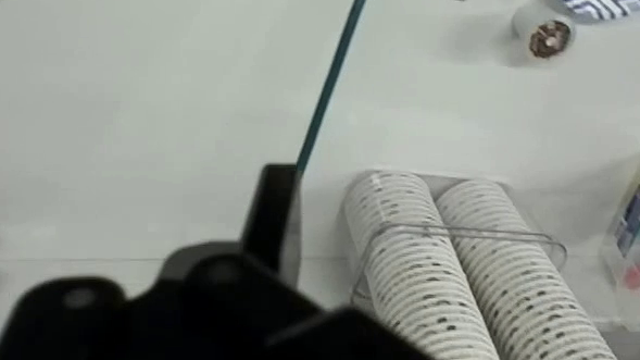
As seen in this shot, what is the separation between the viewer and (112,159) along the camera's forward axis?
0.753 m

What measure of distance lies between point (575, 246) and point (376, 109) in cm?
36.5

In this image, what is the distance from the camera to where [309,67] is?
73.2 cm

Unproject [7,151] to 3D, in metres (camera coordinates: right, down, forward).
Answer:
(-0.277, -0.026, 0.724)

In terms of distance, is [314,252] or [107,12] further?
[314,252]

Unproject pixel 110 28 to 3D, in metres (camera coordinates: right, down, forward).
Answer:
(-0.174, -0.127, 0.667)

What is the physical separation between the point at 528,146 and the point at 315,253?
0.265 meters

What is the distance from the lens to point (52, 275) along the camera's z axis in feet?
2.642

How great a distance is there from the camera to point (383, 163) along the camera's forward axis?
0.841 meters

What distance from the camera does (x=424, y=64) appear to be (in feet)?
2.521

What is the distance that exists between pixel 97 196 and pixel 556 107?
478 millimetres

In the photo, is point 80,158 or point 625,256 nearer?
point 80,158

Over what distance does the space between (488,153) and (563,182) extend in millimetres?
117

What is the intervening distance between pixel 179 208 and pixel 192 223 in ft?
0.081

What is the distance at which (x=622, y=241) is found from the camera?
96.6 centimetres

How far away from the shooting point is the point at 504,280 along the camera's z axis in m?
0.766

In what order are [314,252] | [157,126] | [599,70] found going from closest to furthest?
[157,126] < [599,70] < [314,252]

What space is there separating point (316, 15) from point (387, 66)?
10.0 centimetres

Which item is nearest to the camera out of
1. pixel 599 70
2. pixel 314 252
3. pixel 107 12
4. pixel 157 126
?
pixel 107 12

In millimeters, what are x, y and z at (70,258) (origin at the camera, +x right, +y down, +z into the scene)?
(-248, 77, 820)

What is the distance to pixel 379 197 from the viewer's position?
2.654ft

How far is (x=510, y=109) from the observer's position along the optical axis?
0.827 m

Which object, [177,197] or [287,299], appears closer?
[287,299]
